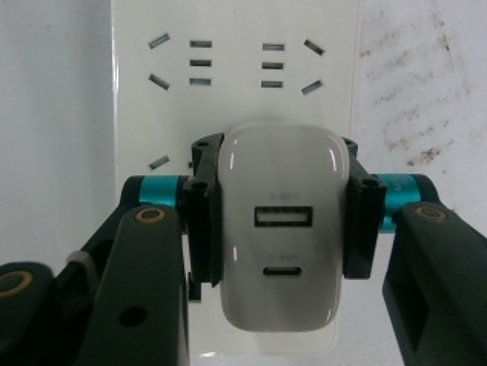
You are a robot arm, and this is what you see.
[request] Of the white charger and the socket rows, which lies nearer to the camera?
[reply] The white charger.
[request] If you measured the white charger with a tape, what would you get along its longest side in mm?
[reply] 58mm.
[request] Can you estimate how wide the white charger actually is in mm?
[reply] 32mm.
